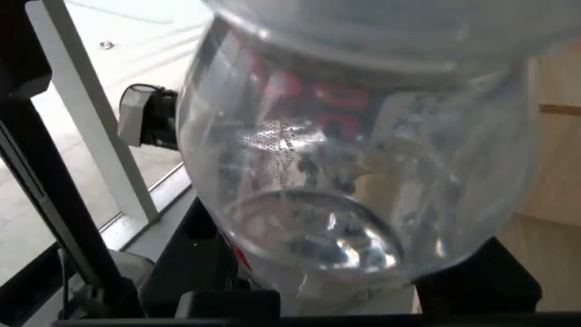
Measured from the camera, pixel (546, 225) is 61.3 cm away.
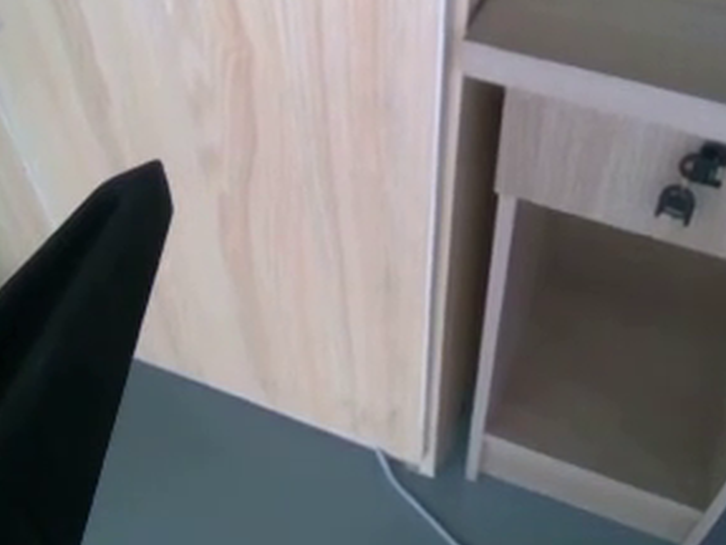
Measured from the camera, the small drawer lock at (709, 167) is 50.6 cm away.
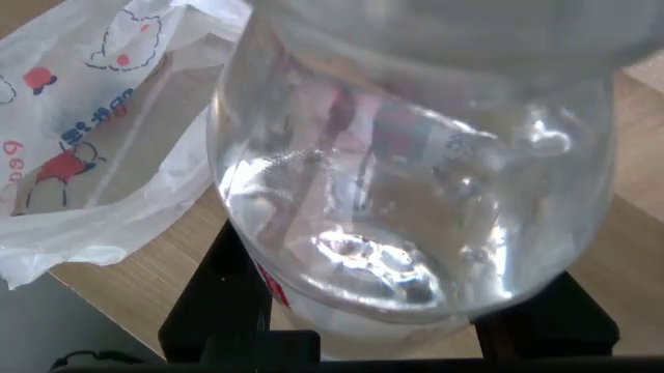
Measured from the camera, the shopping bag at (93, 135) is 39.3 cm away.
